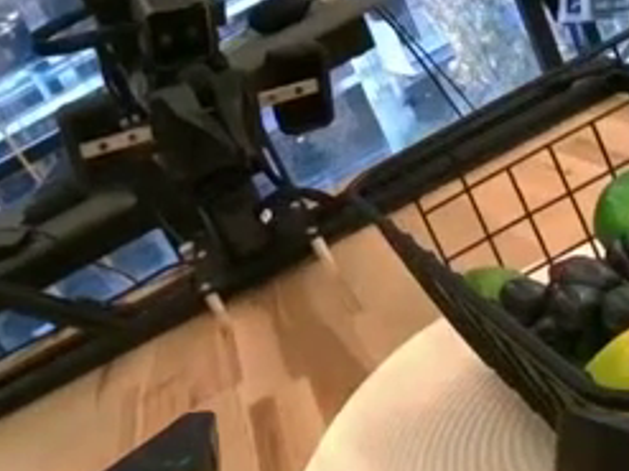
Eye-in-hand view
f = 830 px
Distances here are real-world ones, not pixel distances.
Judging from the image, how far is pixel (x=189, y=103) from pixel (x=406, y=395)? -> About 24.7 centimetres apart.
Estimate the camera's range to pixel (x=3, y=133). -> Roughly 339.0 centimetres from the viewpoint.
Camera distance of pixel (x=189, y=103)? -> 56.7 centimetres, roughly.
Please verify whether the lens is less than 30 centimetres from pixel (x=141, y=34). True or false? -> false
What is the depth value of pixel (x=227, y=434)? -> 52.6 centimetres or so.
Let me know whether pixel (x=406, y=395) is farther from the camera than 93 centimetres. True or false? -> false
